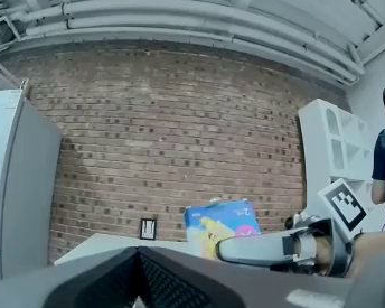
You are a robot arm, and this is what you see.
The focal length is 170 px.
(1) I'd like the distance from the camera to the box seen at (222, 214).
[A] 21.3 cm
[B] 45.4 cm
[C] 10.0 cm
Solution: [A]
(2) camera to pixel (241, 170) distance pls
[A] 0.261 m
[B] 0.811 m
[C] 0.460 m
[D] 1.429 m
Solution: [D]
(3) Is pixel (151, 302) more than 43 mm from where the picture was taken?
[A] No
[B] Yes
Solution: [B]
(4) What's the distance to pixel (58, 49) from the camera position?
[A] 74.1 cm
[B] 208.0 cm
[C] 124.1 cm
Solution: [C]
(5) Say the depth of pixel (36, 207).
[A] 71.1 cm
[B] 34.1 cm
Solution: [A]
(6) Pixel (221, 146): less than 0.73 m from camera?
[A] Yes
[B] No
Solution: [B]
